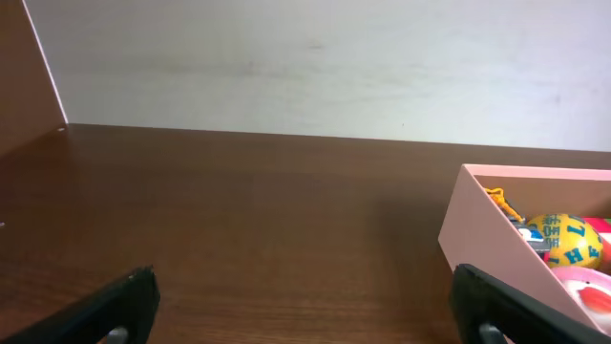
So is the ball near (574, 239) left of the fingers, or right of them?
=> right
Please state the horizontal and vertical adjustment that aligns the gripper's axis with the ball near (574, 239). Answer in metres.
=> 0.249 metres to the right; 0.109 metres down
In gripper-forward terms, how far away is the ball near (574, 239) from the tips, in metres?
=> 0.159 metres
